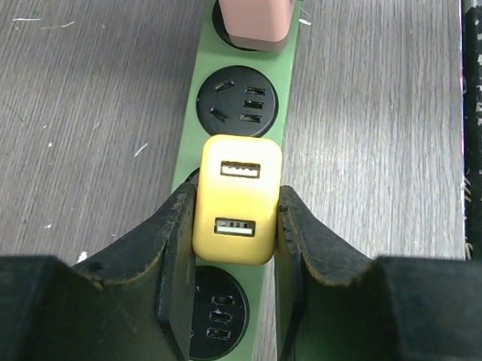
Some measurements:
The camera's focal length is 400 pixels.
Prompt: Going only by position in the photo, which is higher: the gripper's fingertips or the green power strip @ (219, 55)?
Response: the green power strip @ (219, 55)

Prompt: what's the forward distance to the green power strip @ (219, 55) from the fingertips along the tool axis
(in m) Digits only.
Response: 0.068

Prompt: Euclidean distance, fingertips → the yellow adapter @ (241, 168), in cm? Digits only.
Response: 2.6

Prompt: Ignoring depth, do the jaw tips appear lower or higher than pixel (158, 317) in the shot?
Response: higher

